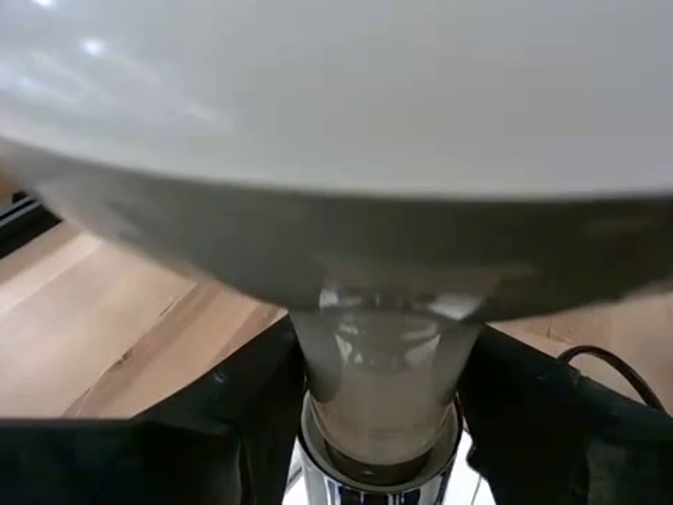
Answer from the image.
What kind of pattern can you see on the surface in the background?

Wood grain

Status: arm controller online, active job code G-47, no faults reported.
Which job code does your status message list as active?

G-47

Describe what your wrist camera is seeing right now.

A large glossy white rounded object with a narrow neck fills the top of the view, its lower end at a shiny metal ring between two black gripper fingers, above a light wooden surface.

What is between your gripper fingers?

The neck of a glossy white rounded object

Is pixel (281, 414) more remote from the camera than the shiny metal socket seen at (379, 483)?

no

